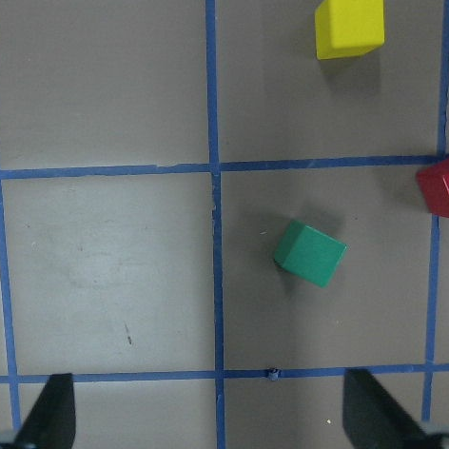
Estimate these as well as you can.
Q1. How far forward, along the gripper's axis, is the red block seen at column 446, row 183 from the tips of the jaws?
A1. 27.7 cm

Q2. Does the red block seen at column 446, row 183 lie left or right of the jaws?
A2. right

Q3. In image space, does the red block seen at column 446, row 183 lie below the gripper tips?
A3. no

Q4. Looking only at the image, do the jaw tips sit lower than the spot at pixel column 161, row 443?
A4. no

